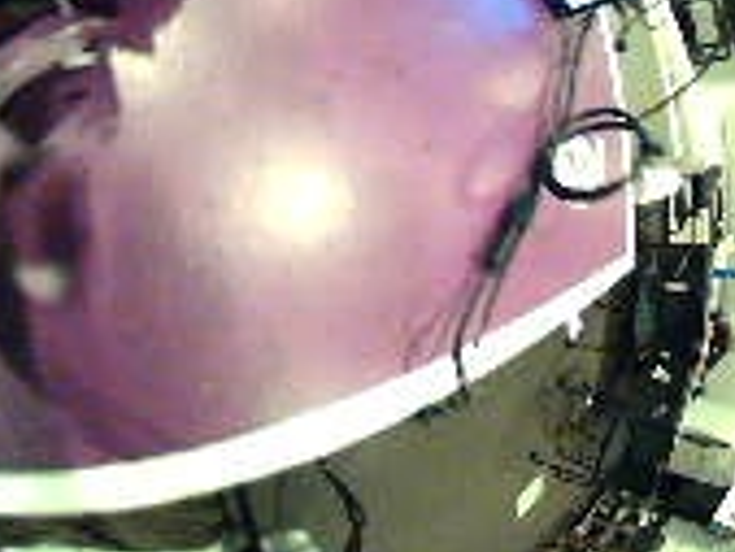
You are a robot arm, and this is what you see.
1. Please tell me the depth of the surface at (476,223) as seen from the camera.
18.6 cm.
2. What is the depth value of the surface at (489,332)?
20.2 cm.
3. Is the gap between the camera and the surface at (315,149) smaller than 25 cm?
Yes.
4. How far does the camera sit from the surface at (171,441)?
11.6 cm.
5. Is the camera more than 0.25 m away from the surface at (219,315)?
No.
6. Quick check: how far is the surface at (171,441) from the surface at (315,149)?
13.3 cm.
